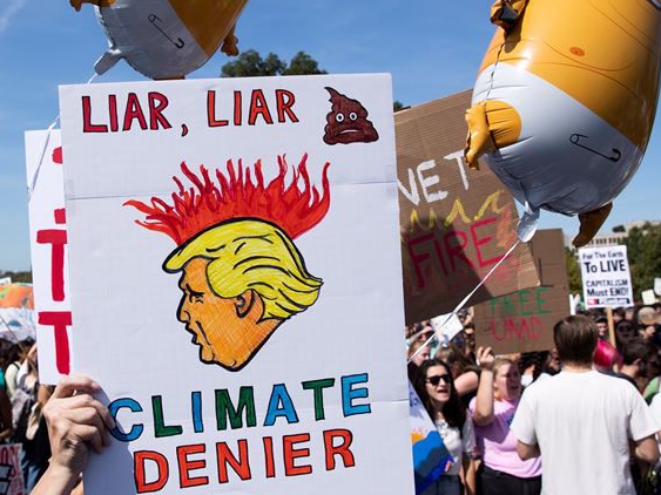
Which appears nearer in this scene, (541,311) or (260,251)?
(260,251)

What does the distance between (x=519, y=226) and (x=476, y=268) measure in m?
0.42

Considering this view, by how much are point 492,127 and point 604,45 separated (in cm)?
41

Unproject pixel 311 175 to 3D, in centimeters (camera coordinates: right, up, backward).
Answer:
(-4, 17, -180)

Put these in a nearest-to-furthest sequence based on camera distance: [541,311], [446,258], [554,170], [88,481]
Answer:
[88,481] → [554,170] → [446,258] → [541,311]

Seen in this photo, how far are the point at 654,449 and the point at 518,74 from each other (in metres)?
2.54

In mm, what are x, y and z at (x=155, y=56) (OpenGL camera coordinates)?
(-685, 749, -2973)

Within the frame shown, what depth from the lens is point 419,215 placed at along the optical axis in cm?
336

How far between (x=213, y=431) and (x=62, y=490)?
0.34 meters

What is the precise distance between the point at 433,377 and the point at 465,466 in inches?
46.6

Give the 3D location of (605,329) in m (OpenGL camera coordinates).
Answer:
(3.86, -1.15, -11.47)

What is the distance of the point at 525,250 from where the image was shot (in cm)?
334

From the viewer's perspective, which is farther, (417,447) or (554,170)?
(417,447)

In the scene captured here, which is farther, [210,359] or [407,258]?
[407,258]

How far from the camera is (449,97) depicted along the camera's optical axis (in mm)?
3402

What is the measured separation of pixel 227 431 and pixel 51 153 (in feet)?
5.00

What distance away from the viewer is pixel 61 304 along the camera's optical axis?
271 cm

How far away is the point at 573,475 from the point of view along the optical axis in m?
4.18

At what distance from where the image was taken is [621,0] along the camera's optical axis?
2521mm

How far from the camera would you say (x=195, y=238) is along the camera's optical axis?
174 centimetres

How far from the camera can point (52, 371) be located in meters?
2.69

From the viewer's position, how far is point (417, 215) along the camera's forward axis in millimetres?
3361

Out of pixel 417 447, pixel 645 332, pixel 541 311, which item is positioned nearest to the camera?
pixel 417 447
